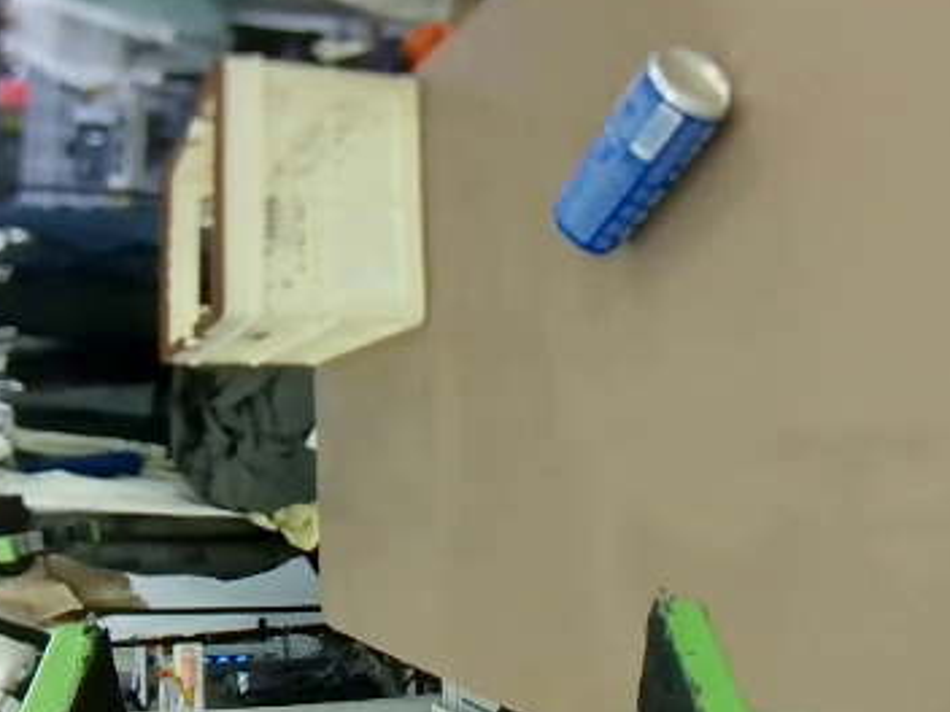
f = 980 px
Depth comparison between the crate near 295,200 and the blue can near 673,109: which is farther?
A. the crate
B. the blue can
A
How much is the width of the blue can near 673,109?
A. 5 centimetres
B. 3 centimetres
A
